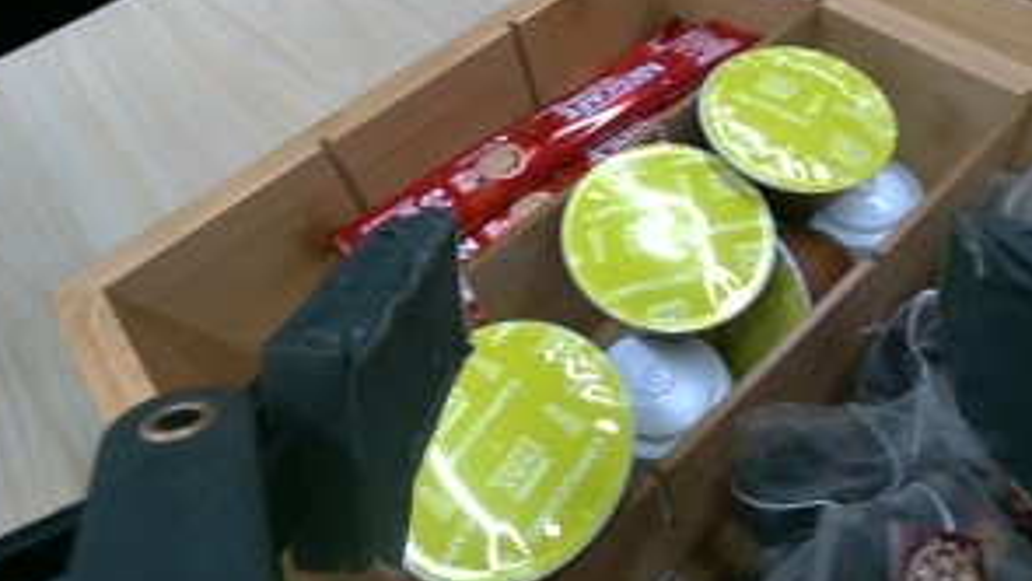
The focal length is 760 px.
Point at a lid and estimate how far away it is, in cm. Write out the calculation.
Position in the image: (666, 222)
Edges: (561, 238), (774, 238)
Size in the image = 774 - 561 = 213 px
True size ≈ 5.3 cm
Distance = focal length * true size / size in the image = 760 * 5.3 / 213 = 18.9 cm
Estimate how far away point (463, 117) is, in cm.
24.9
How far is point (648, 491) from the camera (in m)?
0.146
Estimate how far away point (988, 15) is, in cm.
21.1
